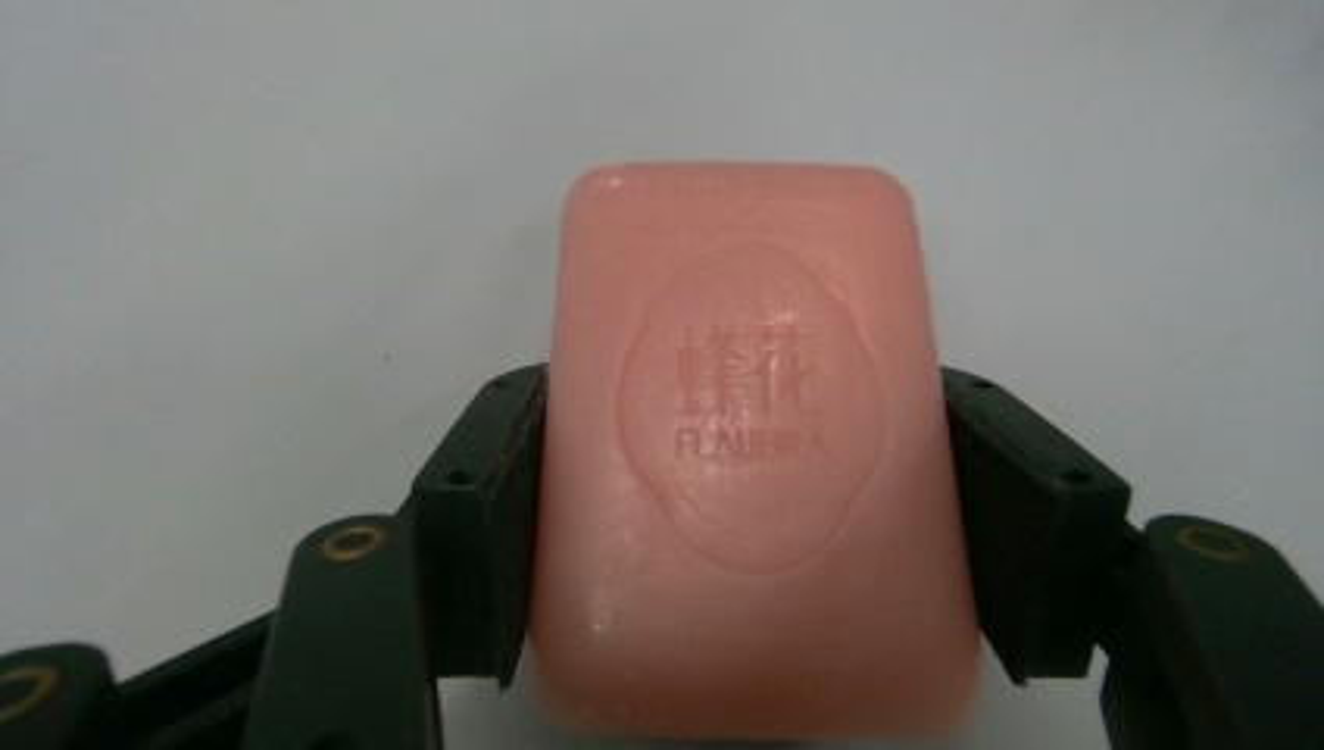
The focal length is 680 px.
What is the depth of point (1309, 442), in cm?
11.0
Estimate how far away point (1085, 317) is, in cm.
11.9
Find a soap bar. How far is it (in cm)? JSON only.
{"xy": [757, 454], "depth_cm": 7.2}
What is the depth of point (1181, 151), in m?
0.132
